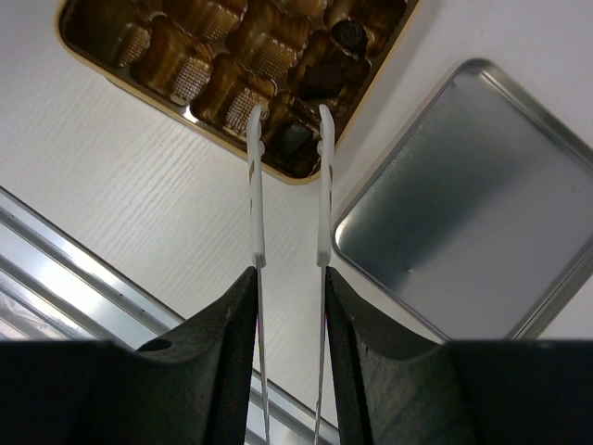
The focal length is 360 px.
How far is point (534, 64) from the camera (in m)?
0.28
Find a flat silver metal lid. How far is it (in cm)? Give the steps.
Location: (445, 213)
Opposite edges: (409, 313), (562, 124)
Size in the image = sqrt((562 - 409)^2 + (313 - 124)^2) = 243 px
Real size: about 19.1 cm
Distance from the camera = focal length * real size / size in the image = 360 * 19.1 / 243 = 28.3 cm
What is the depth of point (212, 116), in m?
0.24
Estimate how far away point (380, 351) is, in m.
0.07
